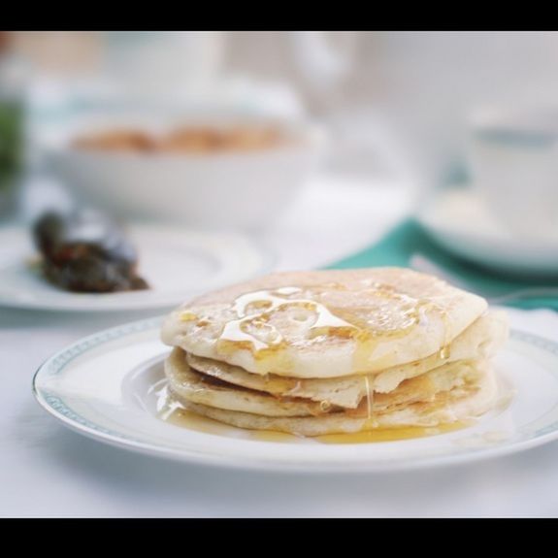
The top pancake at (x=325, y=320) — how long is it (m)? Around 0.127 meters long.
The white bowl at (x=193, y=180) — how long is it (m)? Around 0.159 meters long.
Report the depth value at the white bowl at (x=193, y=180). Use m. The depth is 0.968 meters.
